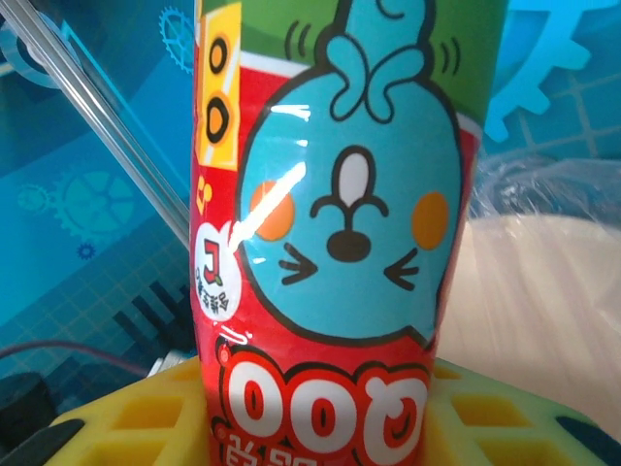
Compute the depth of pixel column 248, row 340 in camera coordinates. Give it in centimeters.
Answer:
6.0
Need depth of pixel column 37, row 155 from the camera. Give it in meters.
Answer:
0.656
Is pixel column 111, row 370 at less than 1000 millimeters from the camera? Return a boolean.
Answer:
True
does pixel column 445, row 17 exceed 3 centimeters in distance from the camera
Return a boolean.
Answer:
True
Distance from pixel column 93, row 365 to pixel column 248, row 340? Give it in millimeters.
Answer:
772
